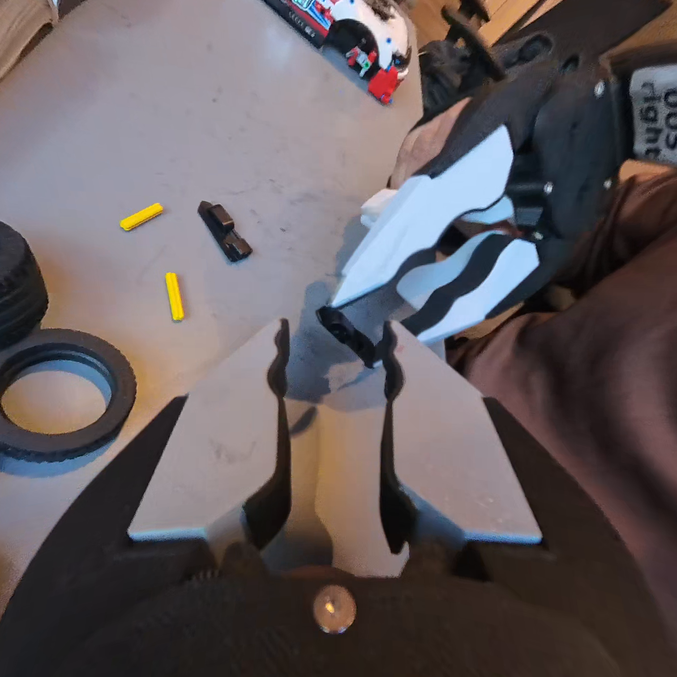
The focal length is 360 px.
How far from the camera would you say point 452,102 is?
20.3cm

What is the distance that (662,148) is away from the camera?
0.160 m

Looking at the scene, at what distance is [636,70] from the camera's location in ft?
0.518

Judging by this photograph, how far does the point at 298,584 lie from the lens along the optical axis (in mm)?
51

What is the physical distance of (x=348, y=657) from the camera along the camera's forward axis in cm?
4.3

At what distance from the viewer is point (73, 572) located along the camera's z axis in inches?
2.17

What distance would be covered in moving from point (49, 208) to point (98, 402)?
87 mm

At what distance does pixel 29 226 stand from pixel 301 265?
0.422 feet

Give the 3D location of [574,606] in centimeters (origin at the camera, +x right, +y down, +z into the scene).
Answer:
(3.5, 4.0, 5.2)

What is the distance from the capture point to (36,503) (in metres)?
0.107

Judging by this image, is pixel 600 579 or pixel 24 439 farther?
pixel 24 439

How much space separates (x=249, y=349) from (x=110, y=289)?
0.268ft

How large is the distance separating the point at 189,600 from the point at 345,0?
47.7 centimetres

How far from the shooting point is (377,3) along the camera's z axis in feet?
1.286

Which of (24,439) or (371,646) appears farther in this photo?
(24,439)

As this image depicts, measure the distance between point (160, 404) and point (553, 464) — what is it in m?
0.134

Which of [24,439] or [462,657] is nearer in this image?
[462,657]

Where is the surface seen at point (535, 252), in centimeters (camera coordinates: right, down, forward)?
(9.8, -4.2, 18.3)

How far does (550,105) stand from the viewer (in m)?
0.155

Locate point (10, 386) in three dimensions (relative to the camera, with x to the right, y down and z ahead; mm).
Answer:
(-108, 16, 117)

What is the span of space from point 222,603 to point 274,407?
46 mm
